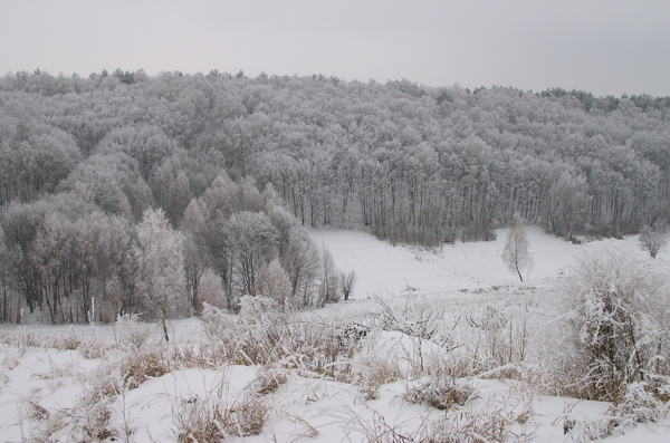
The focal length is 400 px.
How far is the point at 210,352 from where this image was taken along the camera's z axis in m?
4.84

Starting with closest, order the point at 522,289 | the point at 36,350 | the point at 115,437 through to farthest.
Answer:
1. the point at 115,437
2. the point at 36,350
3. the point at 522,289

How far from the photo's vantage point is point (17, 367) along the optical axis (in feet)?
16.8

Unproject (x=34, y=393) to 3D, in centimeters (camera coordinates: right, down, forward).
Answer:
(-282, 161, 378)

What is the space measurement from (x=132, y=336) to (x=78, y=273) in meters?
31.8

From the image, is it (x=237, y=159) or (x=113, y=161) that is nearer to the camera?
(x=113, y=161)

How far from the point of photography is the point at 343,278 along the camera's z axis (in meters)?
37.5

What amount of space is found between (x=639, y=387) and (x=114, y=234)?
1485 inches

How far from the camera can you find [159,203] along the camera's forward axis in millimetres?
55531

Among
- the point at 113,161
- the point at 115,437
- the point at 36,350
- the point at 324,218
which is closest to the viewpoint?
the point at 115,437

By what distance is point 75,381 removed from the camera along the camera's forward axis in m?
4.31

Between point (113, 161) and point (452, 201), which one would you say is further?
point (452, 201)

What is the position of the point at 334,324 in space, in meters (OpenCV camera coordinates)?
(-0.01, 1.31, 5.15)

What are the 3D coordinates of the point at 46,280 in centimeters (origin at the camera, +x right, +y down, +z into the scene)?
(-2252, 462, 3145)

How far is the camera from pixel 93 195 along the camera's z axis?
1671 inches

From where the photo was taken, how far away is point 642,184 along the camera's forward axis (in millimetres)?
73438

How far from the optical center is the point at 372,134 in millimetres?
79188

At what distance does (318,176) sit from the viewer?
64.1 metres

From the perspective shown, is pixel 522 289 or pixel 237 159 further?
pixel 237 159

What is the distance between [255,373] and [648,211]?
3633 inches

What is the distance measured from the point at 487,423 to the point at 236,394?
1.96 meters

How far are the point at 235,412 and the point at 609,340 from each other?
3.66 meters

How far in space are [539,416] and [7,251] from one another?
127 ft
